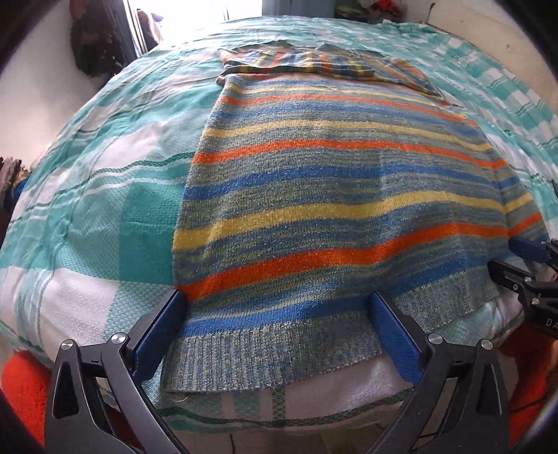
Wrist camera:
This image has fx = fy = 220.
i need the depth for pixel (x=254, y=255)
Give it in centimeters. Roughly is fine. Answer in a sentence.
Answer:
In this image, the depth of pixel (x=254, y=255) is roughly 10 centimetres.
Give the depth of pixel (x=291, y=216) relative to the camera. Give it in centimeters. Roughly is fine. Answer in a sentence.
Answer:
The z-distance from the camera to pixel (x=291, y=216) is 11 centimetres.
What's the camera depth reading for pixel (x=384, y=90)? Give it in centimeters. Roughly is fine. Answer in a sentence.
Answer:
From the viewpoint of this photo, pixel (x=384, y=90) is 21 centimetres away.
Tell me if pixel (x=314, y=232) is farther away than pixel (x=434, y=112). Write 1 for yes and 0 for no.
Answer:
0
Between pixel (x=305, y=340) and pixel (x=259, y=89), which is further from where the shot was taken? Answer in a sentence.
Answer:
Seen from the camera, of pixel (x=259, y=89) and pixel (x=305, y=340) the further one is pixel (x=259, y=89).
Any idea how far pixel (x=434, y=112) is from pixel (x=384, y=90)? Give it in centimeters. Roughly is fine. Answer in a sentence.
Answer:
The vector from pixel (x=434, y=112) to pixel (x=384, y=90) has a length of 7 centimetres.
